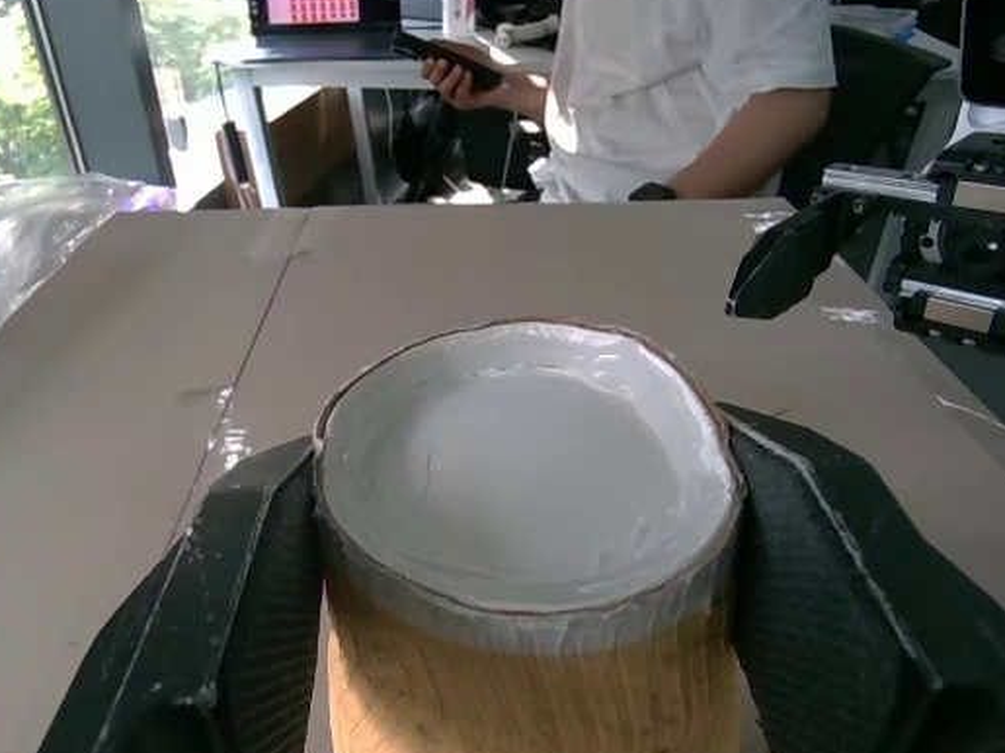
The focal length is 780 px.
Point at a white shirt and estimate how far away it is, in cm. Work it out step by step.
Pixel: (680, 28)
Endpoints: (555, 70), (832, 70)
Apparent size = 832 - 555 = 277 px
Physical size ≈ 35.3 cm
Distance from the camera = focal length * physical size / apparent size = 780 * 35.3 / 277 = 99.4 cm
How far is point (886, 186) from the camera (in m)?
0.227
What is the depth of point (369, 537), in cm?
8.6
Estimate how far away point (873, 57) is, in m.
0.948
